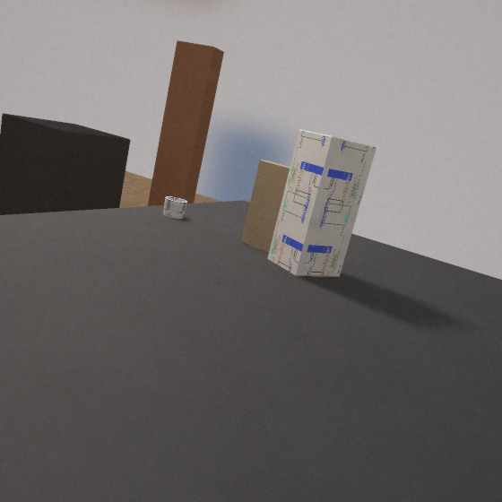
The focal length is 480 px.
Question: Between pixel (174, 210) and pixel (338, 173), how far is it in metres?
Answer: 0.251

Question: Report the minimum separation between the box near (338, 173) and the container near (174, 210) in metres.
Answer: 0.166

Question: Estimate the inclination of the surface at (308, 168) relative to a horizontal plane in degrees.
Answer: 90

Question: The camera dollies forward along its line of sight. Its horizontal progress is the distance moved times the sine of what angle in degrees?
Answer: 76

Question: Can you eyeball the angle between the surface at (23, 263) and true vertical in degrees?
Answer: 90

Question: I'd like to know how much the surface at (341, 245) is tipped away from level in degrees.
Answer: 90

